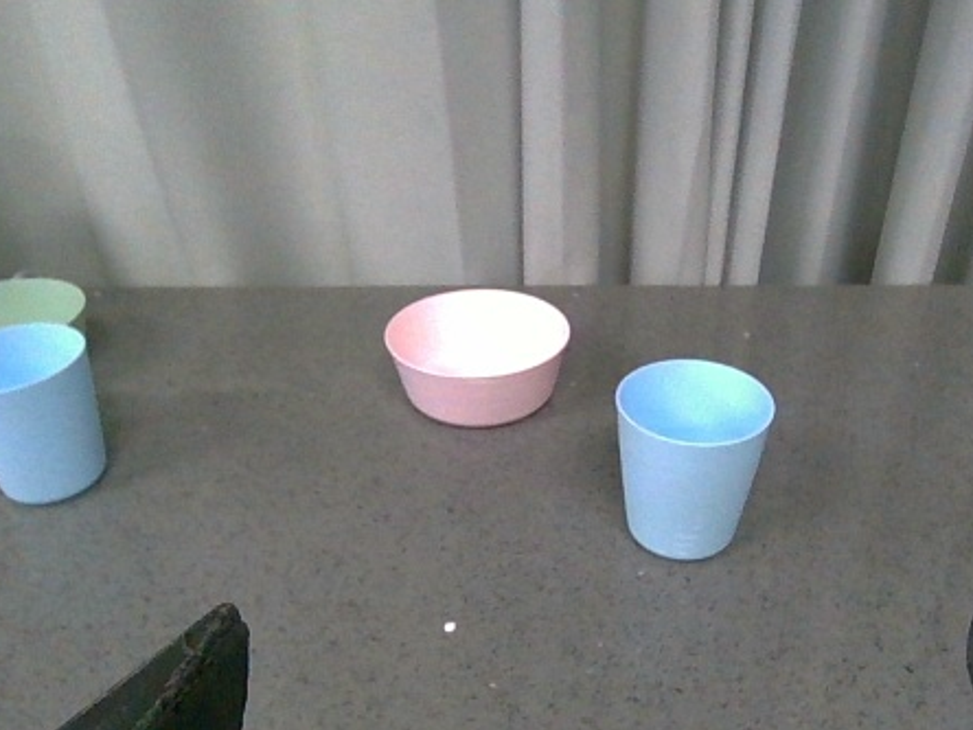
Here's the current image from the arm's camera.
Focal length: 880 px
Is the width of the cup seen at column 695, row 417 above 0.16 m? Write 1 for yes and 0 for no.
0

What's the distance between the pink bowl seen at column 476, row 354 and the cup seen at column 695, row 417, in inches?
8.5 in

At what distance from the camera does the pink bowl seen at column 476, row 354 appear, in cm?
63.9 cm

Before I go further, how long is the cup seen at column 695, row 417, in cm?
10.5 cm

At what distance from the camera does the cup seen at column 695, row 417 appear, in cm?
47.3 cm

